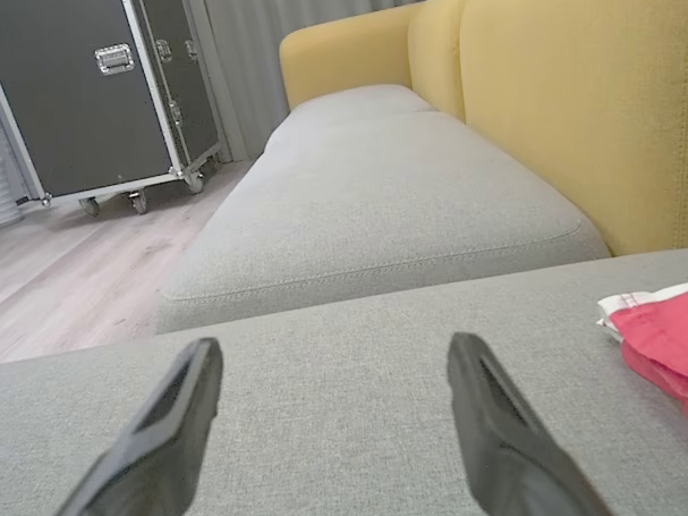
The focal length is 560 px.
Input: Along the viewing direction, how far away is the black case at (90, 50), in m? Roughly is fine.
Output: 2.45 m
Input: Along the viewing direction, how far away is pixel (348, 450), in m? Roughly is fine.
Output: 0.28 m
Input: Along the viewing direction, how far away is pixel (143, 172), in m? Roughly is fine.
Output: 2.64 m
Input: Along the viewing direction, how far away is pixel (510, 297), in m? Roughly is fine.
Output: 0.43 m
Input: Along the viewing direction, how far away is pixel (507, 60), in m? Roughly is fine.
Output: 1.09 m
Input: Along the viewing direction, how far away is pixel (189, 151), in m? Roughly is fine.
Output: 2.83 m
